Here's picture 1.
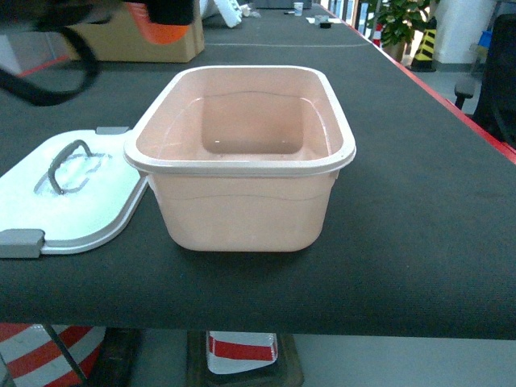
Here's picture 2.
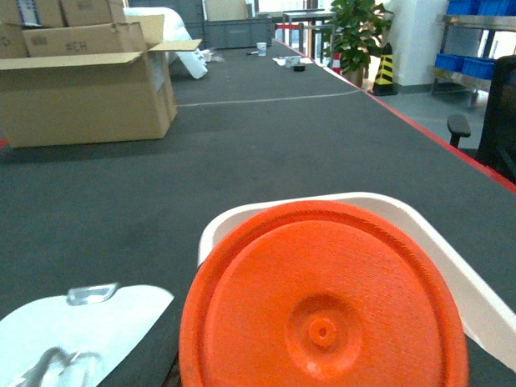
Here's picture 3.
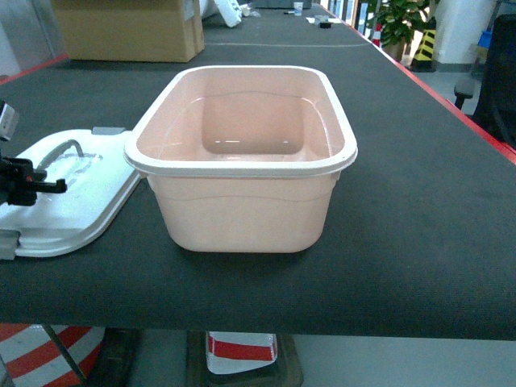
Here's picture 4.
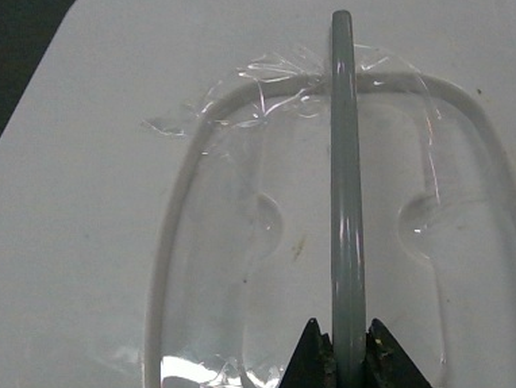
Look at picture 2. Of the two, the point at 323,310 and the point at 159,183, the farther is the point at 159,183.
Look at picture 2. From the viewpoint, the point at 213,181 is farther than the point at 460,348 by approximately 0.709 metres.
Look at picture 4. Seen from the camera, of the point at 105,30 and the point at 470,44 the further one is the point at 105,30.
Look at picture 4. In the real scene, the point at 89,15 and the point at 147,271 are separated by 0.122 metres, point to point.
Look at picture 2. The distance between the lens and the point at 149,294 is 0.456 metres.
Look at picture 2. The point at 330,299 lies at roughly 0.063 metres from the camera.
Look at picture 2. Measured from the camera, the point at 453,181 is 0.709 metres away.
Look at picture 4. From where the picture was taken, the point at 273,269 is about 0.139 metres away.
